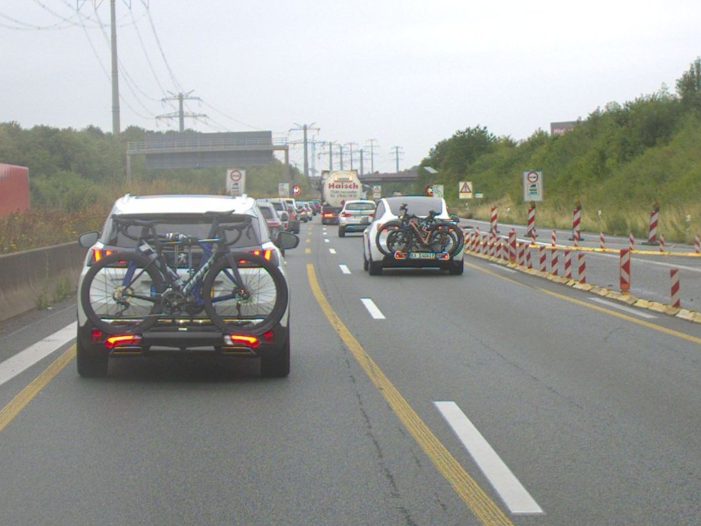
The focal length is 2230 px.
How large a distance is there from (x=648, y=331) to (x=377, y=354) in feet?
17.1

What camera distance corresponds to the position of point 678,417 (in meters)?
15.8

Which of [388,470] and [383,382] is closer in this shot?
[388,470]

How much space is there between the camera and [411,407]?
1656cm

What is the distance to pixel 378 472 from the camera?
1277 centimetres

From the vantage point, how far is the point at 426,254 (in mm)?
43217

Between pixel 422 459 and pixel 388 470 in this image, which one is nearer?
pixel 388 470

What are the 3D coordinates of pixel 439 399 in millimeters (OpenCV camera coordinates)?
(684, 1037, 17174)

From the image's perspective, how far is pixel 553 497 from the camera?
38.3ft

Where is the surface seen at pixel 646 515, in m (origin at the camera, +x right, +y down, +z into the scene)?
(1.44, 1.23, 11.04)

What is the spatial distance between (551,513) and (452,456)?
237cm

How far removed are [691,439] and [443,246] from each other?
29.8 m

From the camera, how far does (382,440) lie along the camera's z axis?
46.7ft

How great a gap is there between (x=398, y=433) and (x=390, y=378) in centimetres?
462

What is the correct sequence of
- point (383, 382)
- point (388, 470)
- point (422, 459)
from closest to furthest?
point (388, 470)
point (422, 459)
point (383, 382)

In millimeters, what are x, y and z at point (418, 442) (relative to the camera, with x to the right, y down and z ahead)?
(428, 1123, 14139)

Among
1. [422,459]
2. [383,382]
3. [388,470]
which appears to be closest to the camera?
[388,470]

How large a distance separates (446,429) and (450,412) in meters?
1.07

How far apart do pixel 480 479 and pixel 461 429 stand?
2.70 meters

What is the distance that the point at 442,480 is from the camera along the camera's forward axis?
12.2m

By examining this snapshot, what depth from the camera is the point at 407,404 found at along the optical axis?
55.3 ft

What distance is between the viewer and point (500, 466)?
42.5 feet
